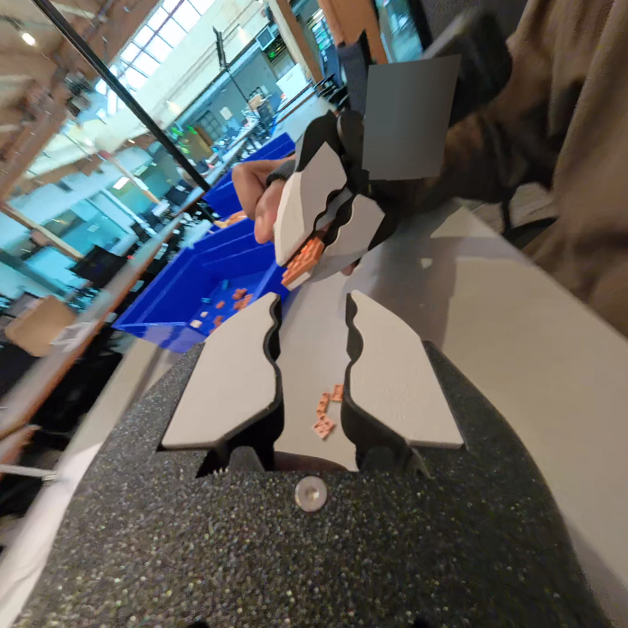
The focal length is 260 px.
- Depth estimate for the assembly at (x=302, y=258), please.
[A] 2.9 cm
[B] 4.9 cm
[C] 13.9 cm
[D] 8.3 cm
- C
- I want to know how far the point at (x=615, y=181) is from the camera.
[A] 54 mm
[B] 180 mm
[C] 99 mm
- B
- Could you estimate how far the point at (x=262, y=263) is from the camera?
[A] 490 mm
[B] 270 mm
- A
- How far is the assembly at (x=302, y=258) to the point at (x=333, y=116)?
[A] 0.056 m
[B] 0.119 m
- B
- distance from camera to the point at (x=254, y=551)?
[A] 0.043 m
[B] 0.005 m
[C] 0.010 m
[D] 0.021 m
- A
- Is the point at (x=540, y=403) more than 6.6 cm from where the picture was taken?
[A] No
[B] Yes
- B
